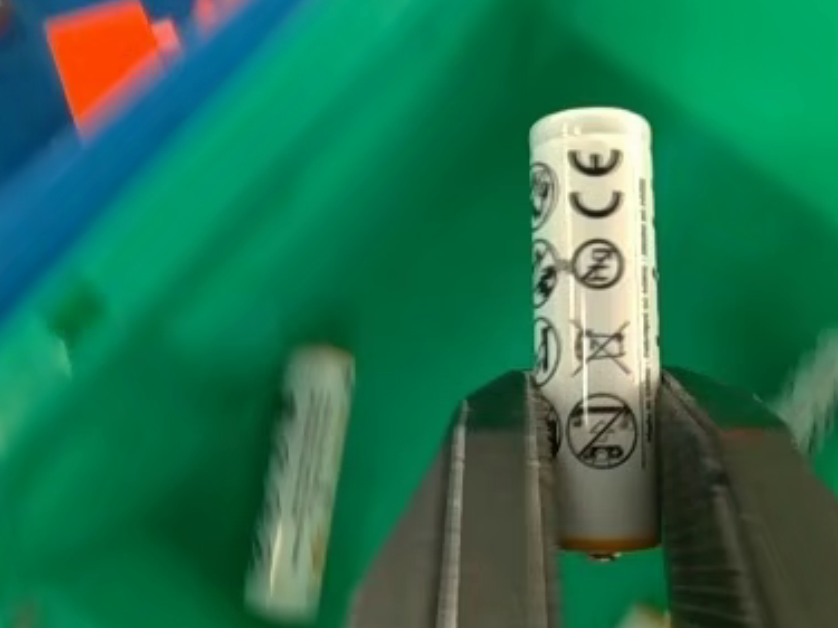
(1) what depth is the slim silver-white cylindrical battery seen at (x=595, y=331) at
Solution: About 9.3 centimetres from the camera.
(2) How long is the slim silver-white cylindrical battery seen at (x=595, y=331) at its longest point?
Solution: Around 4.8 centimetres long.
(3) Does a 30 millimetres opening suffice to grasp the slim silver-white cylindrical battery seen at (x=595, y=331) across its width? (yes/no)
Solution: Yes.
